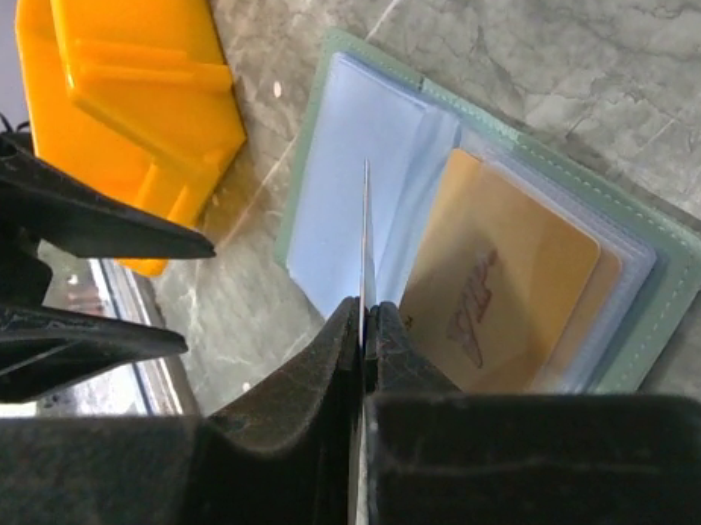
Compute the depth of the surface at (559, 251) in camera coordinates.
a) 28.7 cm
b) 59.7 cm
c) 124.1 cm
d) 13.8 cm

d

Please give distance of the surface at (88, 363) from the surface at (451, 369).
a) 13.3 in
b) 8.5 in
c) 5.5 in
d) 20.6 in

c

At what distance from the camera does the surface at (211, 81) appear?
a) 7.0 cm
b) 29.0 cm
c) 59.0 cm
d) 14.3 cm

b

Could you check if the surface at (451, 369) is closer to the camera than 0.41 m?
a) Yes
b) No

a

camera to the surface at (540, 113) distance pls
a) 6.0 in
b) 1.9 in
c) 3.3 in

a

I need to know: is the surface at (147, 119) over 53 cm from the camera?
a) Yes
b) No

b

